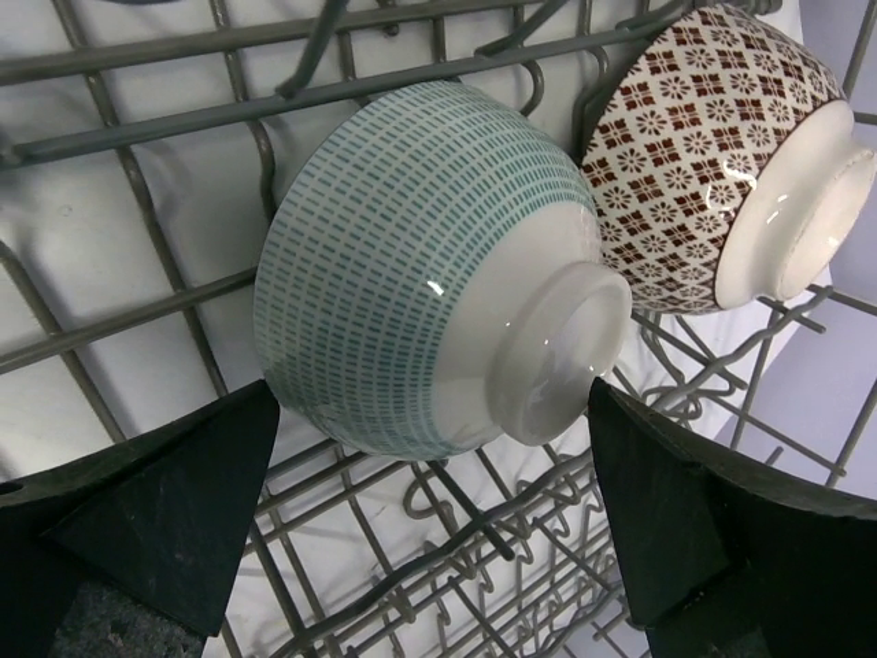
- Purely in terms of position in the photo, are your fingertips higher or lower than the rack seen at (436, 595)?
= higher
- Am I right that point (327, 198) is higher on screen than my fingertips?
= yes
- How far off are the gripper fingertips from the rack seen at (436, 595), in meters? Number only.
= 0.175
